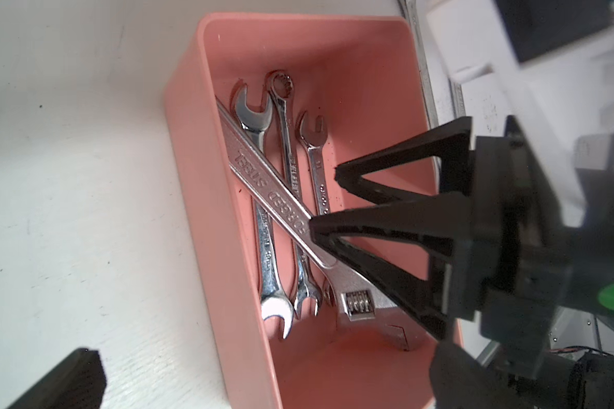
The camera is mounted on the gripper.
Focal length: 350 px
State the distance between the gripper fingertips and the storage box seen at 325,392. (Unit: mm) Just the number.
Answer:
177
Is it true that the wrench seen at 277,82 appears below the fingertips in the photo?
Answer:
no
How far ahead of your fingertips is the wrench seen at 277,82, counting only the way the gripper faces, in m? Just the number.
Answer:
0.206
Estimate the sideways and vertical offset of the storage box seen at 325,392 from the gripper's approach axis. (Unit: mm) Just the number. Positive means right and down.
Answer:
[37, 151]
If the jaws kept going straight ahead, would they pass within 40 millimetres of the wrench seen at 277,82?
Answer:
yes
